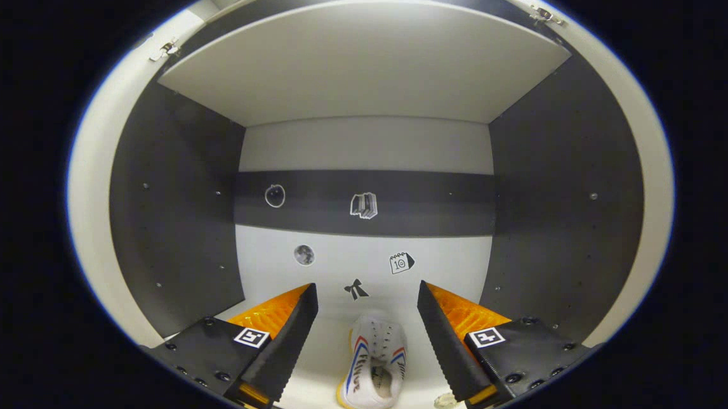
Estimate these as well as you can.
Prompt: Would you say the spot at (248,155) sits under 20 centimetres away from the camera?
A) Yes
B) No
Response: B

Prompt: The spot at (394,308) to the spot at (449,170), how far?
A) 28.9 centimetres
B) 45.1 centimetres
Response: A

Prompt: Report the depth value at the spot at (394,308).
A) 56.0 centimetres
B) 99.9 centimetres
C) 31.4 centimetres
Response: C

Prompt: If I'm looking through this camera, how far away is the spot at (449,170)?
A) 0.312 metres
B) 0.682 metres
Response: A

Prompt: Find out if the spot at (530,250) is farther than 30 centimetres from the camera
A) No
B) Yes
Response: A

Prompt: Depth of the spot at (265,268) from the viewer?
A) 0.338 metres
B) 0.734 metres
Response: A

